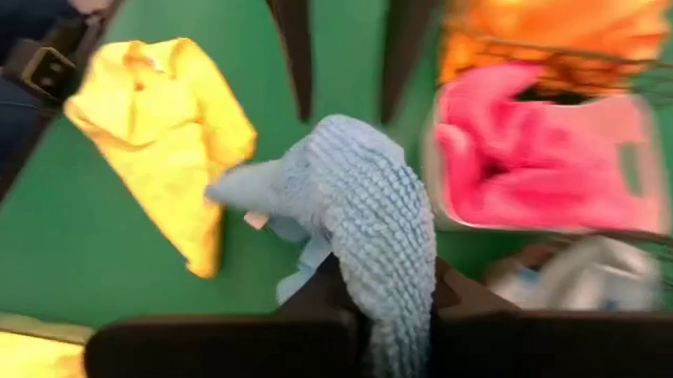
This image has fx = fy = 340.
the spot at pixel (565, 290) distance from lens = 0.273 m
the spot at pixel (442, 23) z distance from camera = 0.427 m
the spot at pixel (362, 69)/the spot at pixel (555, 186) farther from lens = The spot at pixel (362, 69)
